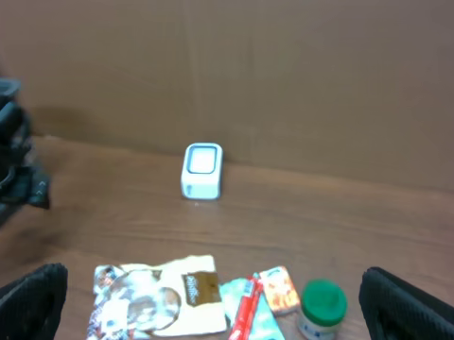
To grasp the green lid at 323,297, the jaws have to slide right.
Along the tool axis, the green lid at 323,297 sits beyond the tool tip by 26.4 cm.
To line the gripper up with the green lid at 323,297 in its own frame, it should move 16.1 cm to the right and 29.2 cm down.
